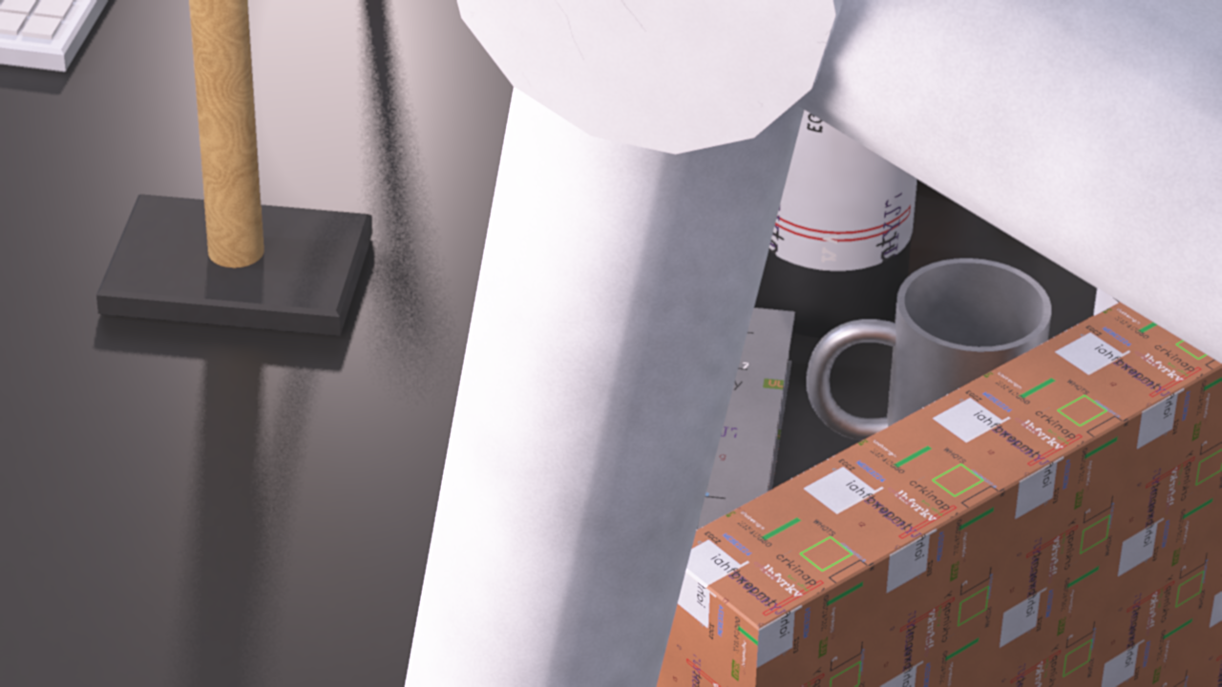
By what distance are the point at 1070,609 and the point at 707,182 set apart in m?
0.501

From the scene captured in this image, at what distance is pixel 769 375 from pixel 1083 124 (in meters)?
0.773

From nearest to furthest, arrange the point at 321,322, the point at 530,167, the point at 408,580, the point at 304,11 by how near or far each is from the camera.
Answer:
the point at 530,167 → the point at 408,580 → the point at 321,322 → the point at 304,11

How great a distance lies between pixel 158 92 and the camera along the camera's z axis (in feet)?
5.493

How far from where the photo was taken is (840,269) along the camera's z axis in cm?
149.3

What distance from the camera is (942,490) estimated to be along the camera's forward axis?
3.745 feet

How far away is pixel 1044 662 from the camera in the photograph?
1.225 m

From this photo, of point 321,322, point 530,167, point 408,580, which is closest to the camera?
point 530,167

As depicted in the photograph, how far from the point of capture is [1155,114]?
67.3cm

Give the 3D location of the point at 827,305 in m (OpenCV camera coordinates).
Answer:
(0.101, -0.018, 1.506)

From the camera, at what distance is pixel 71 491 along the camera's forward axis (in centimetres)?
142.3

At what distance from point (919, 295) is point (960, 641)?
0.268 metres

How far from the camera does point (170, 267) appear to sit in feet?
5.018

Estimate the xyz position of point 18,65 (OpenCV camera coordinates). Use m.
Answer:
(-0.310, -0.145, 1.689)

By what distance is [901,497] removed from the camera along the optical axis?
1138mm

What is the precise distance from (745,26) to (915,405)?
2.310ft

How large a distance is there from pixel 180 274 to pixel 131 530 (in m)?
0.167

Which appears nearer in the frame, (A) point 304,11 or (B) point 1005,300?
(B) point 1005,300

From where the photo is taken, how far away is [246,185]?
59.25 inches

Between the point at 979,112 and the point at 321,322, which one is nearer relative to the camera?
the point at 979,112

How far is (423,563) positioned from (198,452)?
0.416 ft

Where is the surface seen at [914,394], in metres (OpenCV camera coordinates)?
(0.130, 0.022, 1.389)
